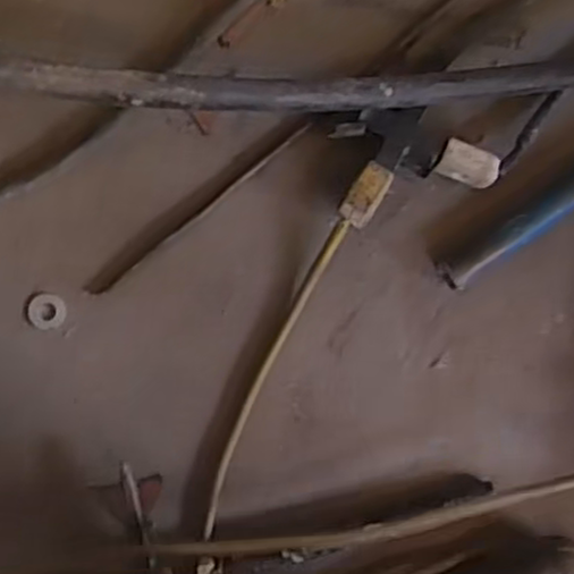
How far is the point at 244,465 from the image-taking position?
0.567m

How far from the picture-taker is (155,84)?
1.506ft

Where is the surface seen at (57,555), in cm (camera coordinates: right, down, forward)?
(-14.9, 17.5, 56.0)

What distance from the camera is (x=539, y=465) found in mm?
591

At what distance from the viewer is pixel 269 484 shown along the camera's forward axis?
57.1 cm

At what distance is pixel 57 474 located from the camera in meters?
0.557

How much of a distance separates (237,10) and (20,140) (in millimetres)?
167

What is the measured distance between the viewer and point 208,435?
0.566 meters

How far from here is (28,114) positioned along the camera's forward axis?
1.820 ft

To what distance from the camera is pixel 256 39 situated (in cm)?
56.7

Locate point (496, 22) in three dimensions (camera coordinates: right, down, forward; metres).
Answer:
(0.148, -0.188, 0.585)

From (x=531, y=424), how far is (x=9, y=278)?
0.371 metres

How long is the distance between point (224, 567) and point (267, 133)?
28.7 centimetres

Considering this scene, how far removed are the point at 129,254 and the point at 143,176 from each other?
0.173 feet

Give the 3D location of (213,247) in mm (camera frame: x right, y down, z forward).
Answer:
(-49, -27, 569)

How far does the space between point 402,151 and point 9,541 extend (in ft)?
1.197

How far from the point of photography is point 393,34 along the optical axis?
22.65 inches

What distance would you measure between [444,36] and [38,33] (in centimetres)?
27.4
